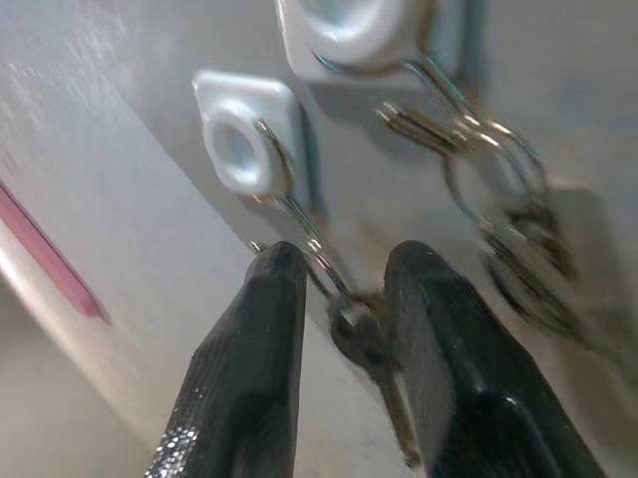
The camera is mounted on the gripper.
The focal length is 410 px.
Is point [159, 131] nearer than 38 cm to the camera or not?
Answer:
Yep.
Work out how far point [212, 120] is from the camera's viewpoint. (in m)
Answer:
About 0.13 m.
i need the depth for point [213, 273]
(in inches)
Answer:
Around 8 in.
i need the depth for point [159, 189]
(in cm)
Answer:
I'd estimate 20 cm.
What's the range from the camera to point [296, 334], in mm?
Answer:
The depth is 70 mm.
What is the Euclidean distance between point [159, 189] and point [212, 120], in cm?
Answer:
approx 9 cm
